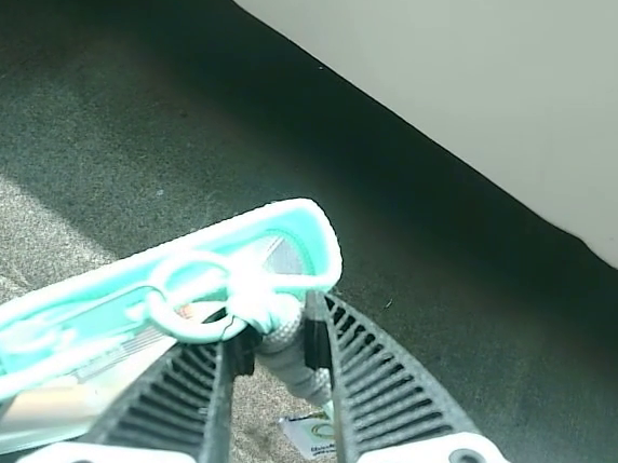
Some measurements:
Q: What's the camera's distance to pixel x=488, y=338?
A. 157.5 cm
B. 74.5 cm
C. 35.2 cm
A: C.
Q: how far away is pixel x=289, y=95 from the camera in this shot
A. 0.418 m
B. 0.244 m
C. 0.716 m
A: A.
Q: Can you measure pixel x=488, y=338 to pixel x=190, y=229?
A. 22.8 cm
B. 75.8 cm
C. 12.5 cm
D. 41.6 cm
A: A.
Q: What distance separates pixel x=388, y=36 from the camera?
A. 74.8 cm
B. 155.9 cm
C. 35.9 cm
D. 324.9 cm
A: C.
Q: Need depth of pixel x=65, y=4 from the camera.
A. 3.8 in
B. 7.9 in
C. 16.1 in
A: C.
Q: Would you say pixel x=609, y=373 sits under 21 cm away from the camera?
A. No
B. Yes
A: A.
